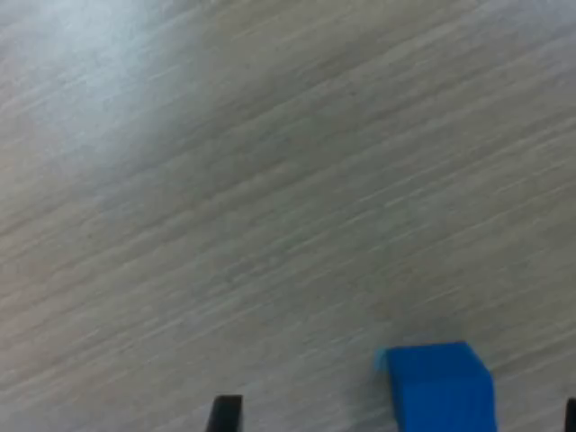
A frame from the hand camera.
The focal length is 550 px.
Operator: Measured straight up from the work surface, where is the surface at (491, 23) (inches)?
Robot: It's 0 in up.
